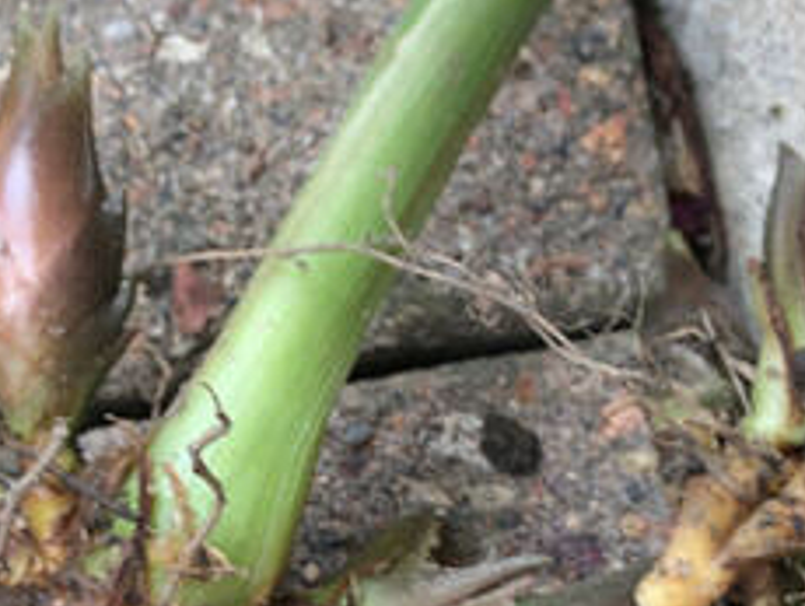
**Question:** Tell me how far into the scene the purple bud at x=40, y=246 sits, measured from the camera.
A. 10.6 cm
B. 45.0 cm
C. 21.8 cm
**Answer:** B

